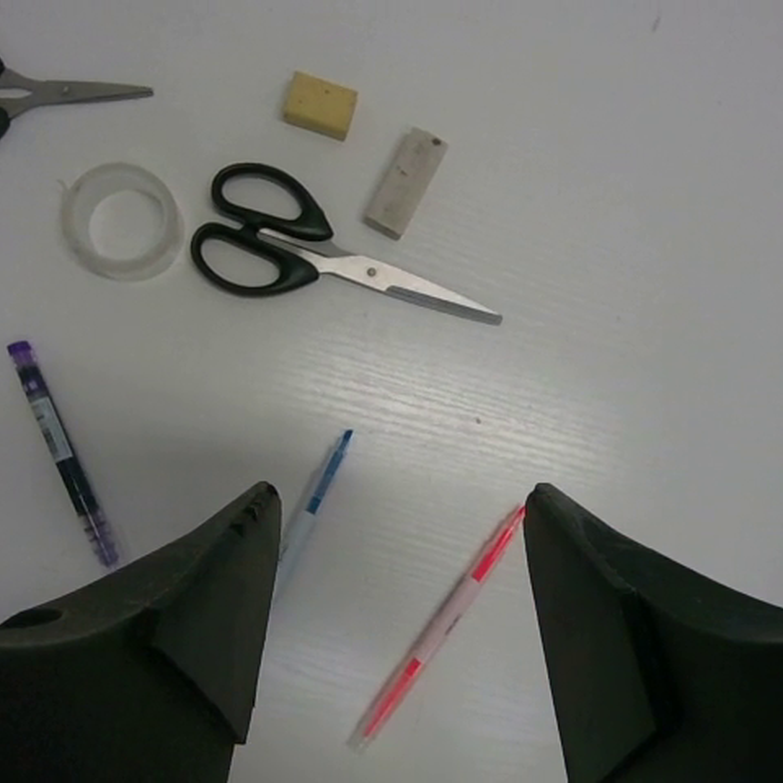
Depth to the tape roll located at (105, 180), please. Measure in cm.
about 29.0cm
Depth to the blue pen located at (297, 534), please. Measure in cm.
about 31.0cm
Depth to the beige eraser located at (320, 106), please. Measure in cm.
about 31.2cm
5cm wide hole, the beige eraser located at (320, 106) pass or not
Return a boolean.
true
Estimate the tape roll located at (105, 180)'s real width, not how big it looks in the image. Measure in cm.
about 5.2cm
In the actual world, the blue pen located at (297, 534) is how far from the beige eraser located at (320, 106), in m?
about 0.208m
